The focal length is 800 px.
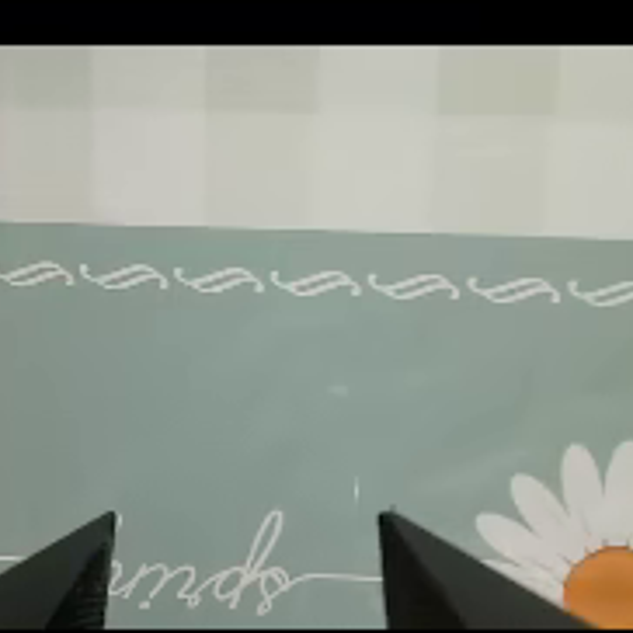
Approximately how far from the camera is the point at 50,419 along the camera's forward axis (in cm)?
30.3

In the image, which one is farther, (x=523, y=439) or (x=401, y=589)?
(x=523, y=439)

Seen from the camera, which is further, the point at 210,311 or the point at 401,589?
the point at 210,311

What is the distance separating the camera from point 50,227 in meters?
0.293

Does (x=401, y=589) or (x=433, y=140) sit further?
(x=433, y=140)

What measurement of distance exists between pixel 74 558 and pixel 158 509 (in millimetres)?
158

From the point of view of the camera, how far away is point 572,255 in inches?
11.65

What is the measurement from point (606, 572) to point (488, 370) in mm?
93

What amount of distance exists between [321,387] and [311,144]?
0.089m

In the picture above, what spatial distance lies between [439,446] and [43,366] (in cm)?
15.5

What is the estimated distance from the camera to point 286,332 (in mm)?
299

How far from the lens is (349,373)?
30.2 cm

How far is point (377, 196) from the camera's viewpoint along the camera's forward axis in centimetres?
29.2

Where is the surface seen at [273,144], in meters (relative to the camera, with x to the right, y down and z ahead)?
(-0.016, -0.061, 0.289)

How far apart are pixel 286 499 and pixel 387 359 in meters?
0.067

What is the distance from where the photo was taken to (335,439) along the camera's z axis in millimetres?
305

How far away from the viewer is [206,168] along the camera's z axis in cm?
29.0

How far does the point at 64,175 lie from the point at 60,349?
0.213 feet

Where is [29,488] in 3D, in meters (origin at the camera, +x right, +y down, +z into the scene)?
(-0.115, 0.069, 0.307)

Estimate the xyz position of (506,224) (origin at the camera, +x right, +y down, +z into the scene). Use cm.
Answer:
(6.7, -3.2, 29.4)

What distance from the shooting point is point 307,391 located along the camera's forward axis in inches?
11.91
